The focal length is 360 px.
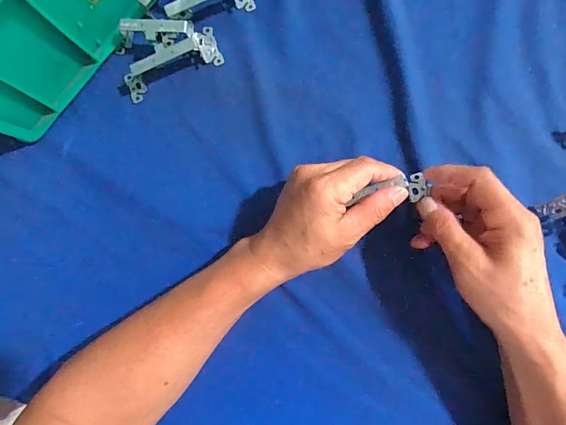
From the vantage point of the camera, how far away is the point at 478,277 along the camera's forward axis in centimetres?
26.2

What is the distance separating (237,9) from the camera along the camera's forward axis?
0.379 m

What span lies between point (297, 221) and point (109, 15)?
290 mm

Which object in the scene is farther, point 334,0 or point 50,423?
point 334,0

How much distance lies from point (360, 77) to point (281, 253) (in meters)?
0.201

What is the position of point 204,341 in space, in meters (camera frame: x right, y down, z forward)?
(-0.067, 0.110, 0.302)

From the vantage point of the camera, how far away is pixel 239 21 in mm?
379

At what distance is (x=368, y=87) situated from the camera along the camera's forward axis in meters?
0.358

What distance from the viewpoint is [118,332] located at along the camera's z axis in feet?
0.988

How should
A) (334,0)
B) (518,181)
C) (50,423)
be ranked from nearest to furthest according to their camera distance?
(50,423) < (518,181) < (334,0)

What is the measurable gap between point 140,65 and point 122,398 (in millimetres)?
301

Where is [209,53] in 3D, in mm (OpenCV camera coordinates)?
(-78, -167, 374)

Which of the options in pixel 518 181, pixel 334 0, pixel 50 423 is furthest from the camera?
pixel 334 0

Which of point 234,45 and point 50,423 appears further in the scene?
point 234,45

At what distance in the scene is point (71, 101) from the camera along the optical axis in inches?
14.89

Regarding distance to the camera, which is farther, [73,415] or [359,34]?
[359,34]

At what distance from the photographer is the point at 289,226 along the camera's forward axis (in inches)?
11.13

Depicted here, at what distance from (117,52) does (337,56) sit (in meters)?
0.237

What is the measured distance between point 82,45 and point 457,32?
0.373 metres

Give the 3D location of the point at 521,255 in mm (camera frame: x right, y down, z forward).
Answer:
(167, 30, 248)

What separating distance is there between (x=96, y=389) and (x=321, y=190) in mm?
235

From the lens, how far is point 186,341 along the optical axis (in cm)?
29.5

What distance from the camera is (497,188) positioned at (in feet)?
0.851
